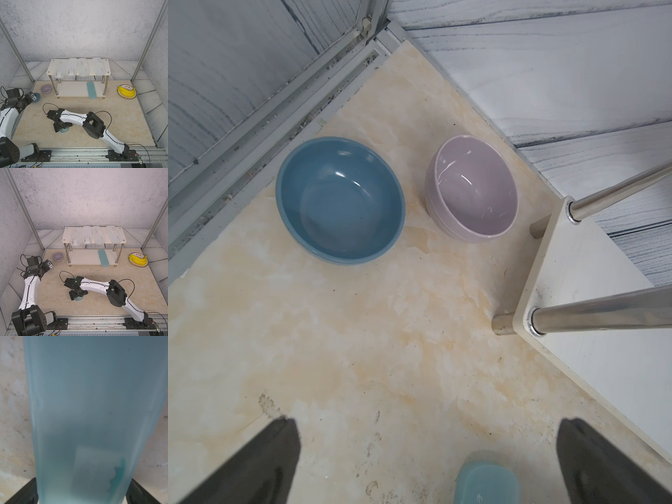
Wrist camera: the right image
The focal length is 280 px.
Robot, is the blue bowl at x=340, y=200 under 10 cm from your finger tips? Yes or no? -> No
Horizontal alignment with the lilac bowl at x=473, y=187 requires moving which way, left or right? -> Right
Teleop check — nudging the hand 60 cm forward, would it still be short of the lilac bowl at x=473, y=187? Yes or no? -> No
